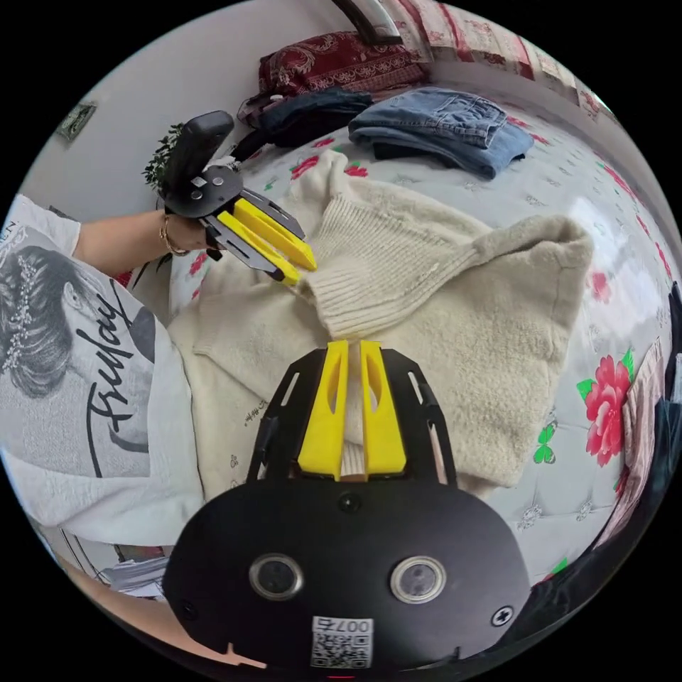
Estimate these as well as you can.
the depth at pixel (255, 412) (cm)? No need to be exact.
The camera is 26 centimeters from pixel (255, 412).

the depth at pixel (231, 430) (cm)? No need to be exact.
The camera is 27 centimeters from pixel (231, 430).

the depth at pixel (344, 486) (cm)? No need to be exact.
The camera is 5 centimeters from pixel (344, 486).

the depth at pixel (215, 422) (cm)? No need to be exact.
The camera is 29 centimeters from pixel (215, 422).

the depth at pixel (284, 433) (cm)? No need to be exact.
The camera is 7 centimeters from pixel (284, 433).

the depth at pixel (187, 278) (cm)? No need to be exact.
The camera is 49 centimeters from pixel (187, 278).

